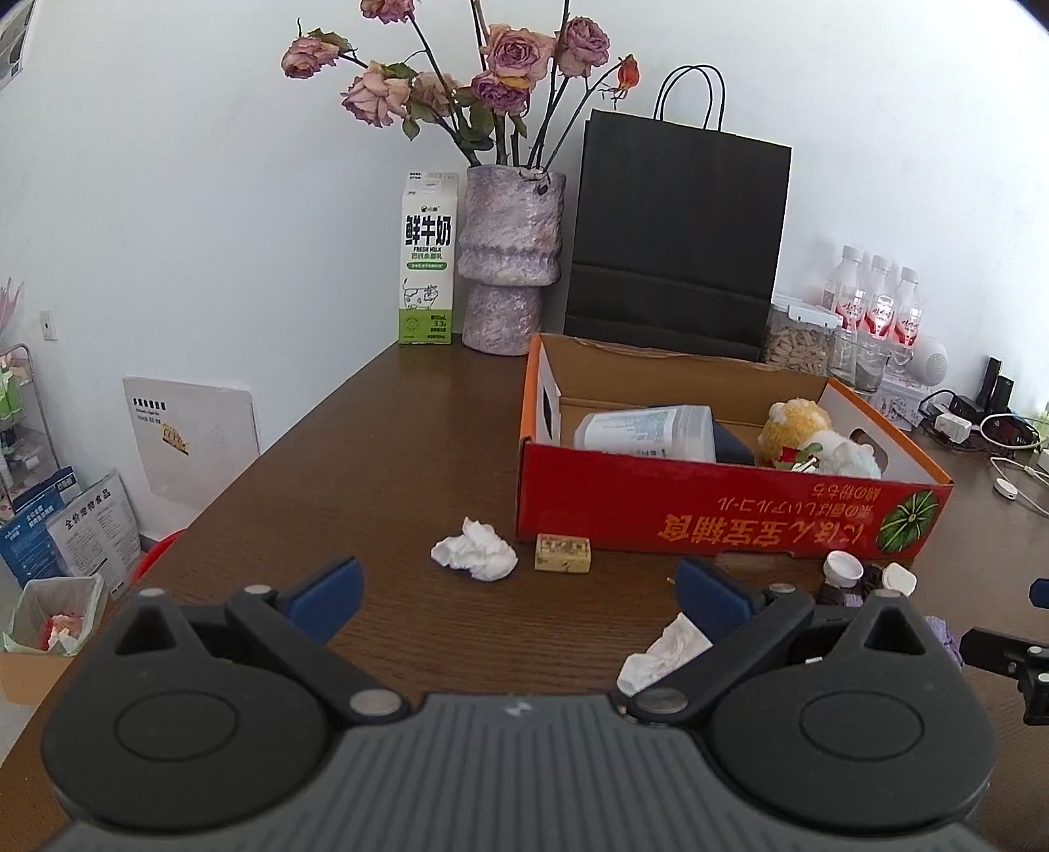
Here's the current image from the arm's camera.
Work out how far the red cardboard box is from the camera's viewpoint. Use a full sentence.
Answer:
The red cardboard box appears at a camera distance of 10.8 in.
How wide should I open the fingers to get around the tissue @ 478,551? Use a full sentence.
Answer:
The real-world width of the tissue @ 478,551 is close to 1.1 in.
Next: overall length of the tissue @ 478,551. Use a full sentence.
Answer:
The real-world length of the tissue @ 478,551 comes to approximately 1.6 in.
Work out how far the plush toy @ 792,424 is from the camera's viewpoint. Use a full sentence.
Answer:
The plush toy @ 792,424 has a depth from the camera of 14.8 in.
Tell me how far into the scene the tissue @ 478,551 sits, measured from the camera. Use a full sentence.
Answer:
Looking through the camera, the tissue @ 478,551 is about 10.4 in away.
